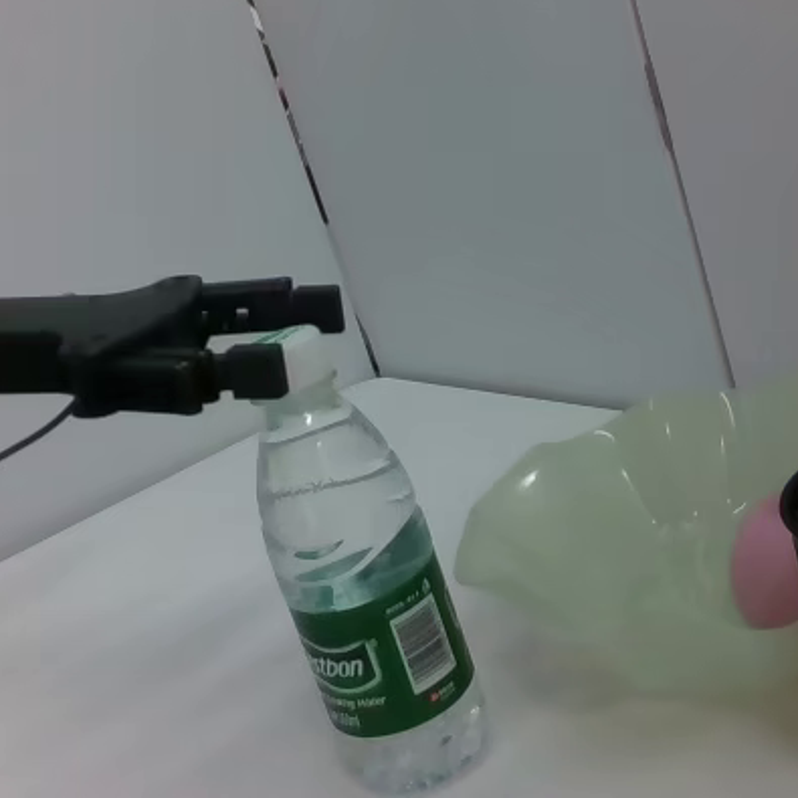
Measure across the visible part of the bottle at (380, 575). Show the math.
True size ≈ 5.8 cm
Endpoints: (290, 610), (435, 555)
Apparent size = √((435 - 290)² + (610 - 555)²) = 155 px
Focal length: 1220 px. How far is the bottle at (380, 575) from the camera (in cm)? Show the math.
Depth = focal length · true size / apparent size = 1220 · 5.8 / 155 = 45.7 cm
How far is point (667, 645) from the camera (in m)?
0.463
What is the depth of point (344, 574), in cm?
44.9
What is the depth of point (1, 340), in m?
0.448
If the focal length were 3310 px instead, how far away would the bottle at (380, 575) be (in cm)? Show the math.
Depth = focal length · true size / apparent size = 3310 · 5.8 / 155 = 123.9 cm
